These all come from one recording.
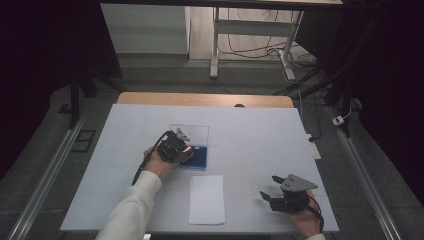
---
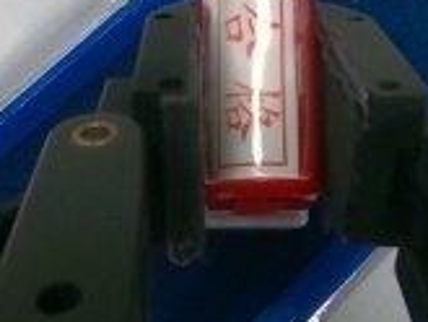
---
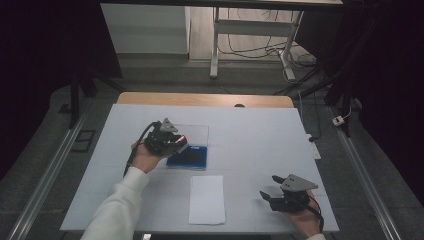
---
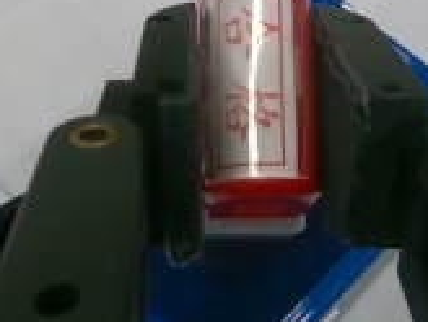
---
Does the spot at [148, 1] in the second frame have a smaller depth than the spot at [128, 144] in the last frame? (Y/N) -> N
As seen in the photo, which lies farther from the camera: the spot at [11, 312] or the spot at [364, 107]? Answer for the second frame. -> the spot at [364, 107]
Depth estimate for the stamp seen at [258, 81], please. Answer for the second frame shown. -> 98 mm
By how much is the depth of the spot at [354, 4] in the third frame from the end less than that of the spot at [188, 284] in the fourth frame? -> 44 mm
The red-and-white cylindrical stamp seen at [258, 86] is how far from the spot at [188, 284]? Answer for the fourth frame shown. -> 95 mm
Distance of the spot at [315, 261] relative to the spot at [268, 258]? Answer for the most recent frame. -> 14 mm
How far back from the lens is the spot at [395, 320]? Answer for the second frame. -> 135 mm
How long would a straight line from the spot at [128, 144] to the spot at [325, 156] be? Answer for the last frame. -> 38 mm
